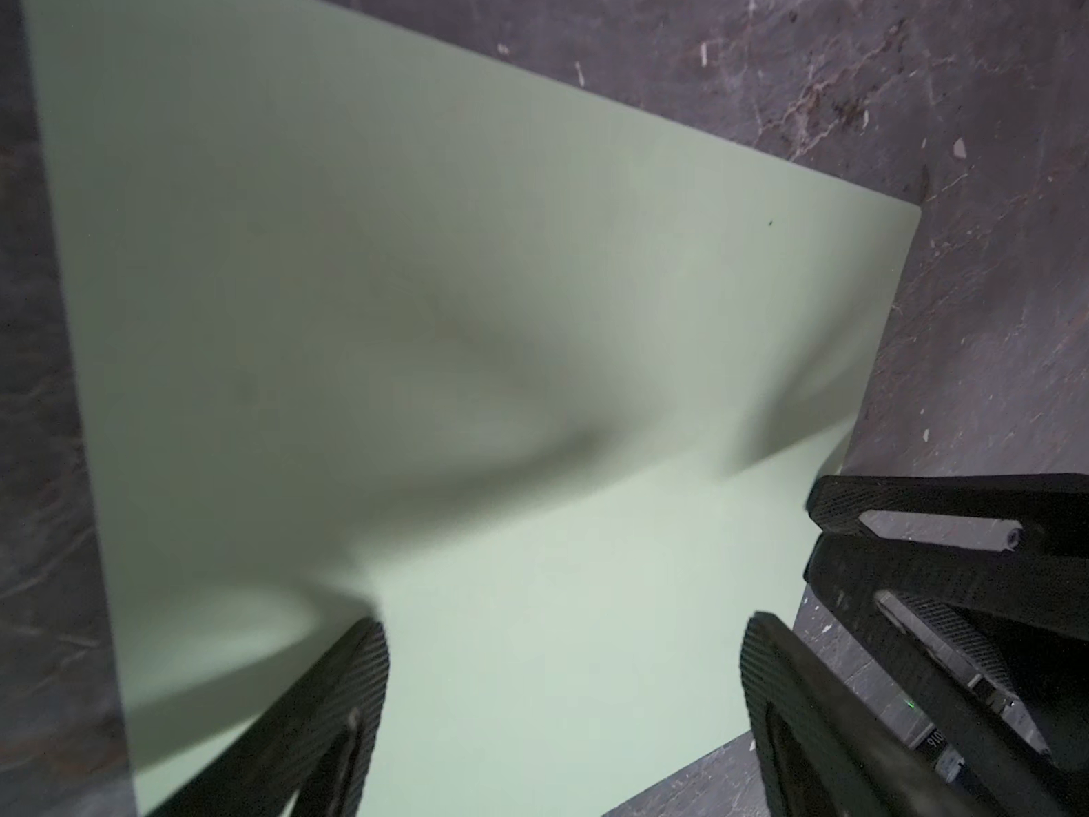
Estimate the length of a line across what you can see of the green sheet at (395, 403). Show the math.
True size ≈ 19.2 cm
Edge pixels: (81, 403), (858, 403)
Size in the image = 858 - 81 = 777 px
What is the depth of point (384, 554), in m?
0.09
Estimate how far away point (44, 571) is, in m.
0.07
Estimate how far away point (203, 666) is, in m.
0.08
